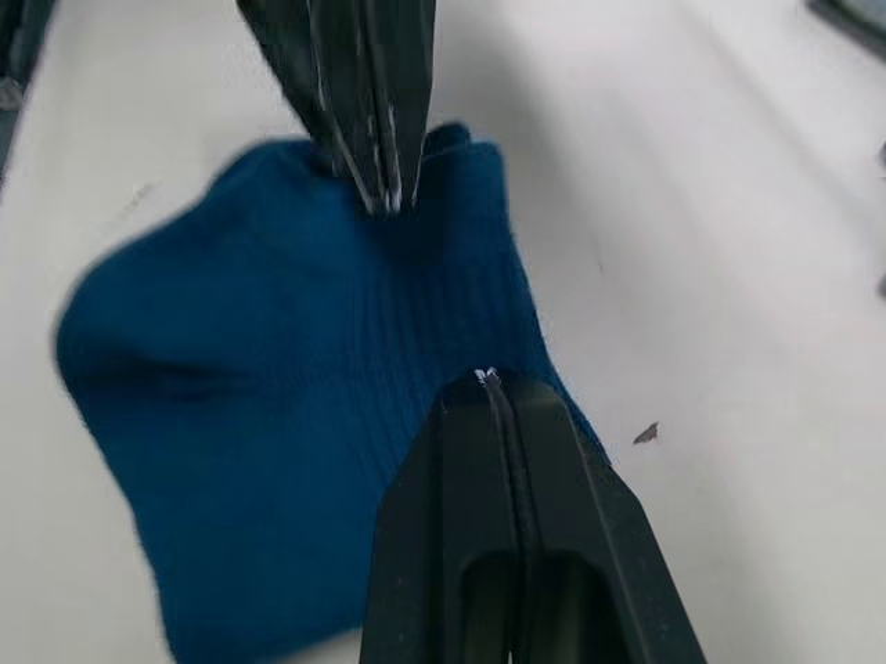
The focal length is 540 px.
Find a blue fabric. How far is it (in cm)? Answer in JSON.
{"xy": [256, 356], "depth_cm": 11.0}
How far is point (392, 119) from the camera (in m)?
0.084
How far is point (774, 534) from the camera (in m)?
0.107
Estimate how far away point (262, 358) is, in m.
0.110
